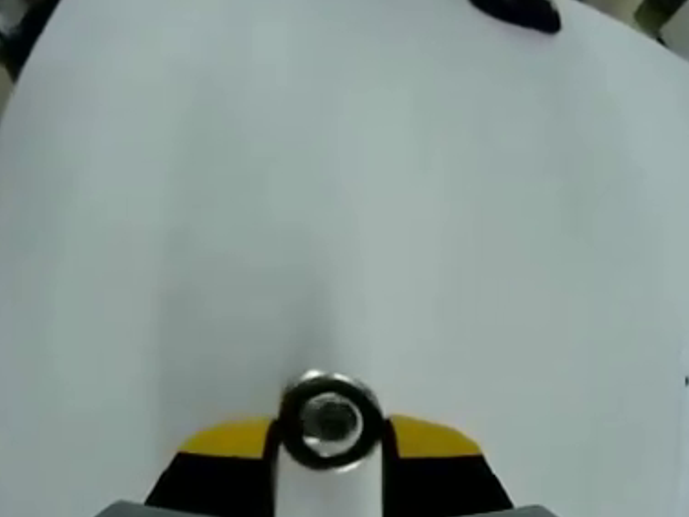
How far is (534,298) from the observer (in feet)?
0.74

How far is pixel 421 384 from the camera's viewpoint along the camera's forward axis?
0.655ft

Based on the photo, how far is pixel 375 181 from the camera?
0.23 meters

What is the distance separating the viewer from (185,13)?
9.85 inches

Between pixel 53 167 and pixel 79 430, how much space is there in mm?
167

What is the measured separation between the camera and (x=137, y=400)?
0.566ft

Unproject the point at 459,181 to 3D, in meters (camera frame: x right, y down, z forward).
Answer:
(0.074, -0.049, 0.240)

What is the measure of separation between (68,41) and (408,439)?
0.37 m

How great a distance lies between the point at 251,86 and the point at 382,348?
0.606 ft

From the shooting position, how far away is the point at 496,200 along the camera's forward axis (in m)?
0.24

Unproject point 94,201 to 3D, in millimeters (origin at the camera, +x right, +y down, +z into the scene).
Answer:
(-150, -34, 197)

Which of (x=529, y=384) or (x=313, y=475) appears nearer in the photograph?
(x=313, y=475)

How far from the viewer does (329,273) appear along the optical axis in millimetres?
209

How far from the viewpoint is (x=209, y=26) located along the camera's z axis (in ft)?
0.81

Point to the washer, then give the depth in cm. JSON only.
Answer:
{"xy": [331, 419], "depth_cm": 12.6}

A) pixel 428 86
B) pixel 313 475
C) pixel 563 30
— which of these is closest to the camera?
pixel 313 475

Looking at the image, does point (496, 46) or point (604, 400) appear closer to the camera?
point (604, 400)

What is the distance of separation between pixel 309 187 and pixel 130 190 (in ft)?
0.35
